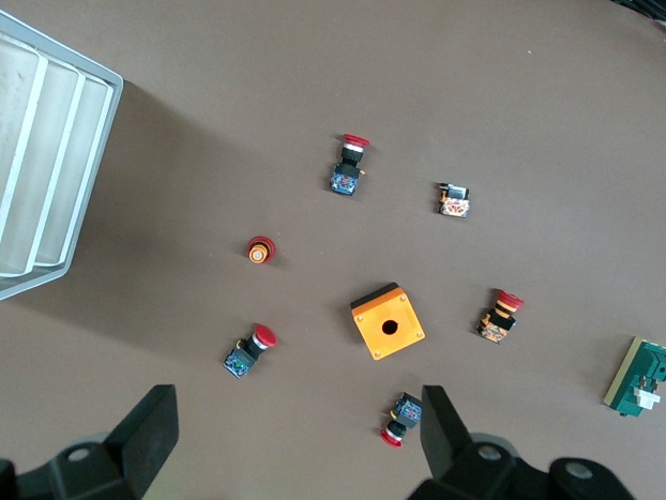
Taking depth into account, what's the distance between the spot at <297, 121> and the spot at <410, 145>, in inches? 6.4 inches
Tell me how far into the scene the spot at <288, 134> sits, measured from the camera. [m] 0.574 metres
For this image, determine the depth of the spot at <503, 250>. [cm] 62.0 centimetres
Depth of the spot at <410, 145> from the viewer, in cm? 58.6 centimetres
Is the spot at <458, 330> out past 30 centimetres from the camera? yes
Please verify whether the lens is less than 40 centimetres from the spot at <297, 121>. no
